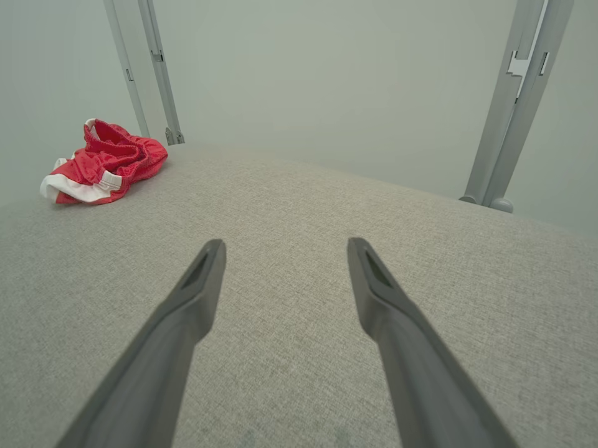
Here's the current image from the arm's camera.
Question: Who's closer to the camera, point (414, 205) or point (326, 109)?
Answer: Point (414, 205).

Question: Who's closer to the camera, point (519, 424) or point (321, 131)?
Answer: Point (519, 424).

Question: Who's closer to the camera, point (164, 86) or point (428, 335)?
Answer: Point (428, 335).

